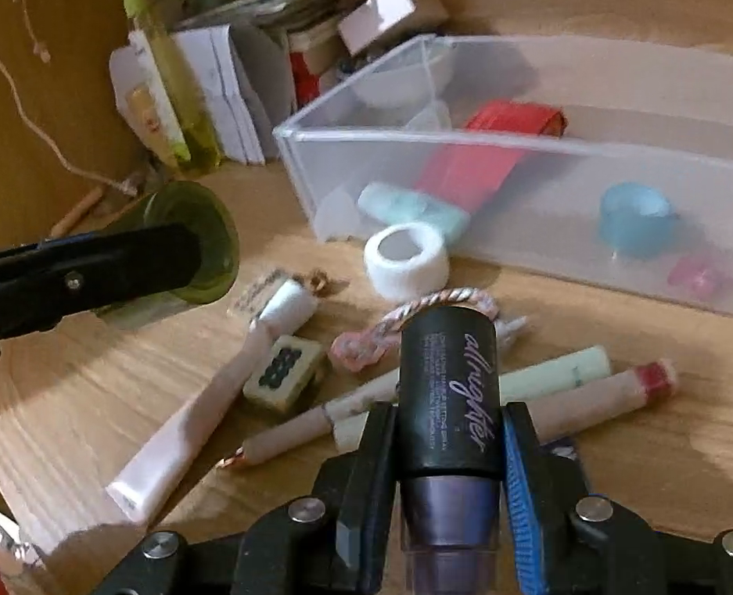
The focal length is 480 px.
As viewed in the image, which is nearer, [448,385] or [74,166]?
[448,385]

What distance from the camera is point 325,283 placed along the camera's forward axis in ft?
0.844

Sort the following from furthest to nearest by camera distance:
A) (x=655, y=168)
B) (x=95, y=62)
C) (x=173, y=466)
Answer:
(x=95, y=62), (x=173, y=466), (x=655, y=168)

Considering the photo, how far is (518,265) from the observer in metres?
0.230

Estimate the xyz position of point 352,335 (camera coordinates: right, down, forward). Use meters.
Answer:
(-0.006, 0.017, 0.213)

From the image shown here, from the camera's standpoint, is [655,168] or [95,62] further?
[95,62]

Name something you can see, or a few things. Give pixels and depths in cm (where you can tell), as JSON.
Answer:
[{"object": "red packet", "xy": [492, 156], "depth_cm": 19.0}, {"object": "pale tube", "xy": [414, 206], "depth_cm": 23.9}, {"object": "black-capped purple spray bottle", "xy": [447, 397], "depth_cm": 10.8}, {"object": "blue tape roll", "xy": [640, 211], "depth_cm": 16.6}, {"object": "clear plastic bin", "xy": [609, 257]}]

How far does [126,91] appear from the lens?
0.444 metres

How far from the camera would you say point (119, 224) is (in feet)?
0.482

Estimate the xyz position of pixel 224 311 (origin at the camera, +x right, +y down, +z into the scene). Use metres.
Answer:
(-0.083, 0.008, 0.276)

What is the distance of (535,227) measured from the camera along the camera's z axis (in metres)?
0.204

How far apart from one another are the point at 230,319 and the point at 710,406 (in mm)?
243

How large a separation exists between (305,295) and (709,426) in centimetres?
18.9

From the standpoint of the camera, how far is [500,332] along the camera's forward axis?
196 mm

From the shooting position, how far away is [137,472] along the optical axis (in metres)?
0.194

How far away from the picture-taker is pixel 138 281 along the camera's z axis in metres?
0.123

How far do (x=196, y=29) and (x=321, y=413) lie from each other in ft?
1.222

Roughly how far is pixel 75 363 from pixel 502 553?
0.290 m
